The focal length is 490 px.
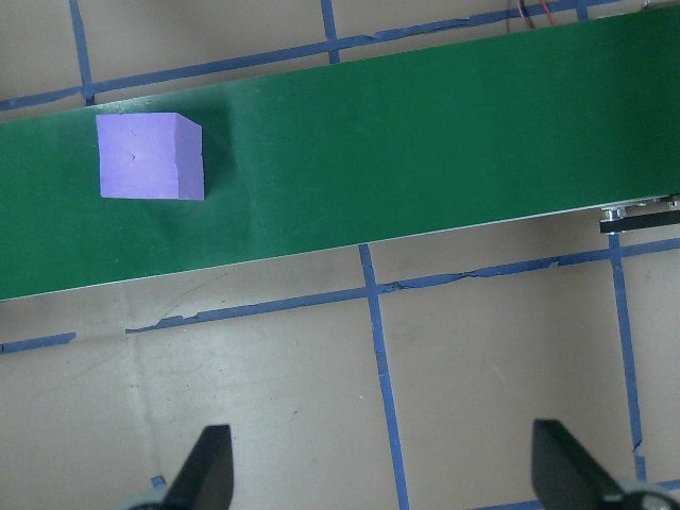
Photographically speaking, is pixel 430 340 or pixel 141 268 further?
pixel 430 340

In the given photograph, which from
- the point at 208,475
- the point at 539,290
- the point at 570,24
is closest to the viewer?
the point at 208,475

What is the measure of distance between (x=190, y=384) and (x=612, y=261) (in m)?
0.44

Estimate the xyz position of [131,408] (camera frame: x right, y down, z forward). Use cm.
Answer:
(-21.8, 15.8, 50.3)

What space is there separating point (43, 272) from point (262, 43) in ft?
0.95

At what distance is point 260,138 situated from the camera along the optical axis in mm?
411

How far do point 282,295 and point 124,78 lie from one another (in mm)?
263

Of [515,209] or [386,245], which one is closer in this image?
[515,209]

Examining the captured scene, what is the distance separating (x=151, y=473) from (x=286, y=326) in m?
0.21

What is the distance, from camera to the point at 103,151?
0.38m

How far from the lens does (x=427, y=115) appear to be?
16.00 inches

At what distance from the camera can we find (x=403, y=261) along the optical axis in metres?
0.48

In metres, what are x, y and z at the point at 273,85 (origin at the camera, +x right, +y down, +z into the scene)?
(-0.059, -0.140, 0.408)

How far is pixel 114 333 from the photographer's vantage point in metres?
0.50

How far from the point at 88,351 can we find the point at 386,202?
0.34 metres

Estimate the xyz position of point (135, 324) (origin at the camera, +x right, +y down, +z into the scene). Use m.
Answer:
(-0.211, 0.071, 0.497)

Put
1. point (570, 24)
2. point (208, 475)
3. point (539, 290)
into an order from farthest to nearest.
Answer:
point (539, 290)
point (570, 24)
point (208, 475)

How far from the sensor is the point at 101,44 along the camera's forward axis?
0.48 meters

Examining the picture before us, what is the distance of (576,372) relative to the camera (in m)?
0.49

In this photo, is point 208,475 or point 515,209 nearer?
point 208,475

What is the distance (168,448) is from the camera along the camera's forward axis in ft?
1.66

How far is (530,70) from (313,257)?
0.25 metres

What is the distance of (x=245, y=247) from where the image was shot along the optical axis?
1.360ft
